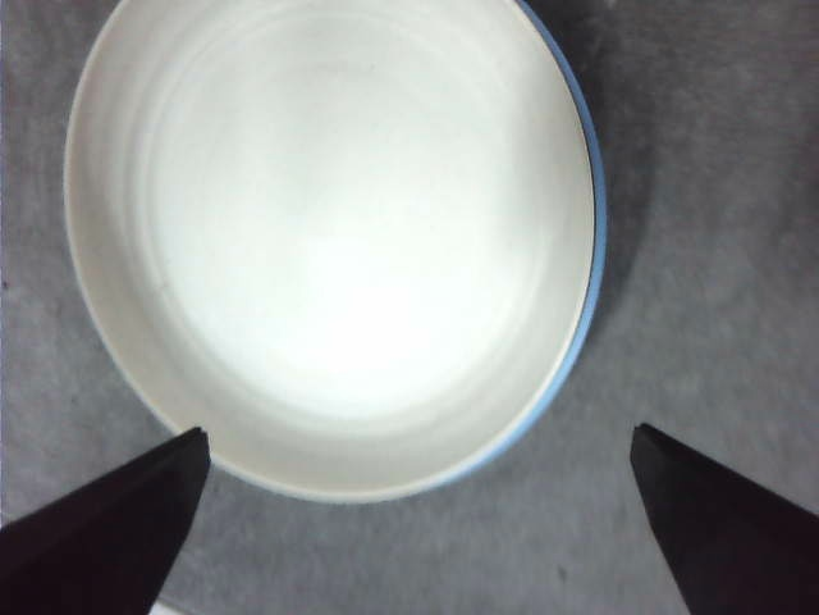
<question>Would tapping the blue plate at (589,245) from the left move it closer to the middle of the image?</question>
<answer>No.</answer>
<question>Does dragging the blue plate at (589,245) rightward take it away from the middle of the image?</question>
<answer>Yes.</answer>
